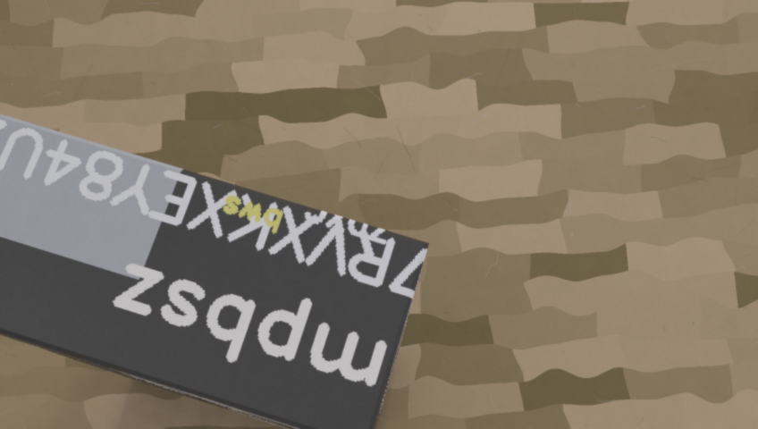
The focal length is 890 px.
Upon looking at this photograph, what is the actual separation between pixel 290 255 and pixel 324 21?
0.217m

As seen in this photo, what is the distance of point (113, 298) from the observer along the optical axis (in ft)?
0.510

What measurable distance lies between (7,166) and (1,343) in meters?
0.184

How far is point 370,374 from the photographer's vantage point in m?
0.152

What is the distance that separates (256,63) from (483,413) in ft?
0.526

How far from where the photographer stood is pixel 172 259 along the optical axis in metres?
0.157

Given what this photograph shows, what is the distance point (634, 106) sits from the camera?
349 millimetres

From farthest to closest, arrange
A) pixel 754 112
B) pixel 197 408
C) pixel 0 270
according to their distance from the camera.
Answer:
pixel 754 112 → pixel 197 408 → pixel 0 270

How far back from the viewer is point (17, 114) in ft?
1.133

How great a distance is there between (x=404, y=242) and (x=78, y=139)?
0.206ft

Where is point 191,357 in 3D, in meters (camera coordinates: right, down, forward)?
(-0.032, 0.024, 0.153)

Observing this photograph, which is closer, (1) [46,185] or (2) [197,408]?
(1) [46,185]

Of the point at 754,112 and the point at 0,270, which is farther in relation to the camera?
the point at 754,112

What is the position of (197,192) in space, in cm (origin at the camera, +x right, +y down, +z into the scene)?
(-3.3, -0.4, 16.1)

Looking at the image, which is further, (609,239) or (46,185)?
(609,239)

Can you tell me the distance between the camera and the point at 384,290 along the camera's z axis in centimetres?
15.6

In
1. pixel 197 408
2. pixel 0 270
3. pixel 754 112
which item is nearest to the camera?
pixel 0 270

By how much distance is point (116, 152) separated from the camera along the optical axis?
0.533 ft

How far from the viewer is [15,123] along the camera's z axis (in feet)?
0.537

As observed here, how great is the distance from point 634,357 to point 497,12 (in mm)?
145

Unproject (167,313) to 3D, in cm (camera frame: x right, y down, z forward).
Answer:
(-3.7, 1.7, 15.5)

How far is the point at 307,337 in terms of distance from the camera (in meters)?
0.154

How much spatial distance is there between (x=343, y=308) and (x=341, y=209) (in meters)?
0.183
